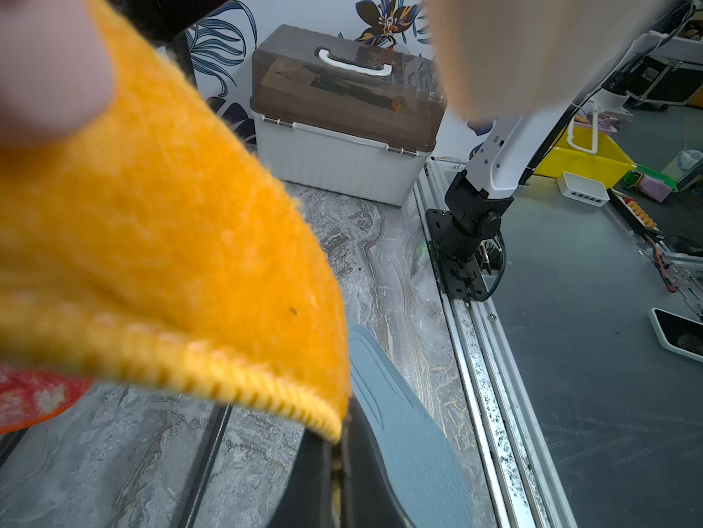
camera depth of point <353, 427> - 79 millimeters
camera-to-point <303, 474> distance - 65 millimeters
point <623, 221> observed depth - 750 millimeters
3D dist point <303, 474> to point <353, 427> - 17 millimeters
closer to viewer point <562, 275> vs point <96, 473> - point <96, 473>
